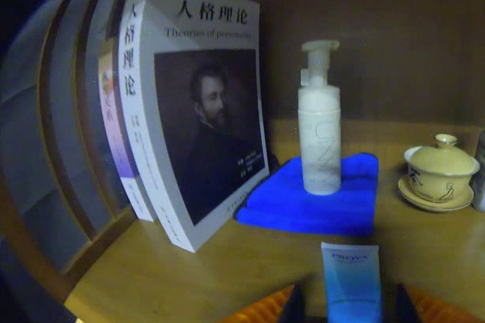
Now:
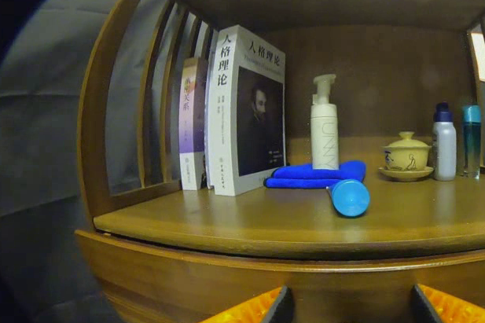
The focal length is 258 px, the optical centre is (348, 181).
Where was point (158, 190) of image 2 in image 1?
[108, 236]
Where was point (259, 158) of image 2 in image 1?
[222, 182]
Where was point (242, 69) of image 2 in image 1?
[164, 56]
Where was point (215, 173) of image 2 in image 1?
[163, 221]
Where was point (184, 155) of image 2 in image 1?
[125, 181]
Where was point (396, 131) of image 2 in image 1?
[430, 121]
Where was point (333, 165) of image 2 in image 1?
[333, 183]
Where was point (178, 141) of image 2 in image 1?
[111, 161]
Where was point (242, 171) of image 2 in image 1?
[197, 216]
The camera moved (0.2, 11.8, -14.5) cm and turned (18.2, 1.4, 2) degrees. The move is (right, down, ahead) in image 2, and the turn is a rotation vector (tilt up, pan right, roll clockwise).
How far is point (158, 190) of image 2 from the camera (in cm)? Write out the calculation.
Same point in image 1: (108, 236)
Lens distortion: too large to triangulate
Depth by eye: about 28.8 cm
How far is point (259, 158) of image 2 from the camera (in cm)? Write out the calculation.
Same point in image 1: (222, 182)
Lens distortion: too large to triangulate
Depth by eye: about 36.2 cm
